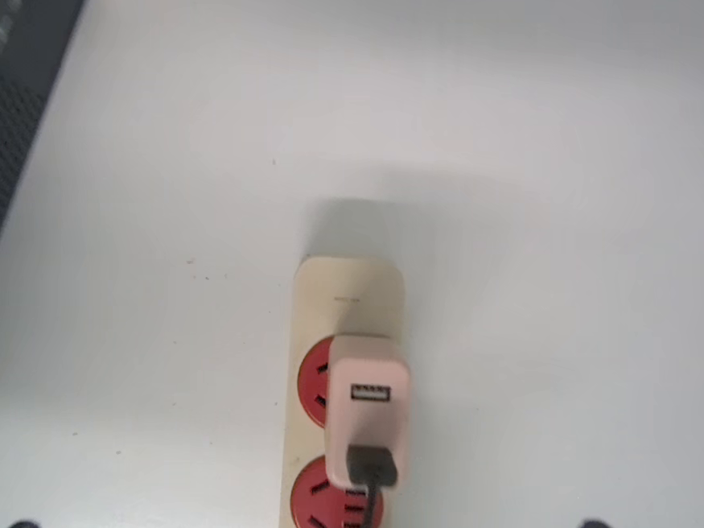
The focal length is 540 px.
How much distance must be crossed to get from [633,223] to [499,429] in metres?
0.10

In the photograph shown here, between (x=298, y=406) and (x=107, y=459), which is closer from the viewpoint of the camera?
(x=298, y=406)

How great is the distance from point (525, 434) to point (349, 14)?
7.69 inches

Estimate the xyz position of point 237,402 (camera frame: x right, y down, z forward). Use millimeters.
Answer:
(-54, 59, 250)

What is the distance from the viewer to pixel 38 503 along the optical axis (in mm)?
248

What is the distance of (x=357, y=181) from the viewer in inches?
9.84

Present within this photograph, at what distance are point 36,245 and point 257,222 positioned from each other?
10.6 cm

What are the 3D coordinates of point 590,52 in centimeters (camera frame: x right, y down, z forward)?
(10.7, -9.0, 25.2)

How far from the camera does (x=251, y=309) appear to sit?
24.9 centimetres

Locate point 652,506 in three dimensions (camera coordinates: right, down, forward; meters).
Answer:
(0.131, 0.099, 0.256)

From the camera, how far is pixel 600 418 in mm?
254

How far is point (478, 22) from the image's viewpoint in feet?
0.82

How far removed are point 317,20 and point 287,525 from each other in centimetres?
20.7

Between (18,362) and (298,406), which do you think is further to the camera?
(18,362)

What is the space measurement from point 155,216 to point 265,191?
5.3 centimetres

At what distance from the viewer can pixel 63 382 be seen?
24.7 cm

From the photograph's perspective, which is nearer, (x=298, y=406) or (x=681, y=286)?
(x=298, y=406)

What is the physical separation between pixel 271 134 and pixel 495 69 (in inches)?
4.18

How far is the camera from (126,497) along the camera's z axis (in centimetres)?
24.9

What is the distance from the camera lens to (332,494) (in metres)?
0.22

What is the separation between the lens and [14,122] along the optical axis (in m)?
0.23
